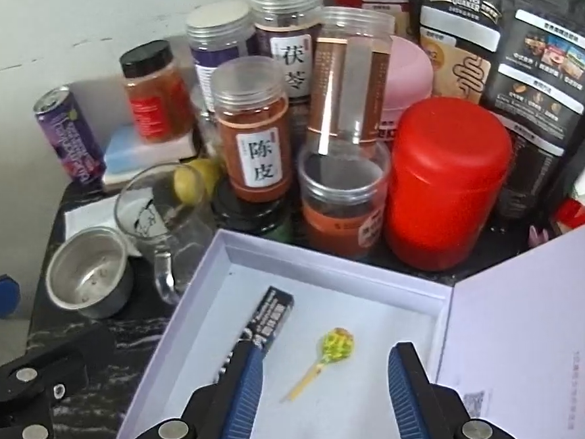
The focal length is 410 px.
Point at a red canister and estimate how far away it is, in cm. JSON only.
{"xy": [452, 153], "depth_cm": 29.6}
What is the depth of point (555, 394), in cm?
18.7
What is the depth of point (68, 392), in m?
0.107
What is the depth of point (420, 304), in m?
0.369
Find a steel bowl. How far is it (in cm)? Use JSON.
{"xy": [90, 275], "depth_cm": 40.8}
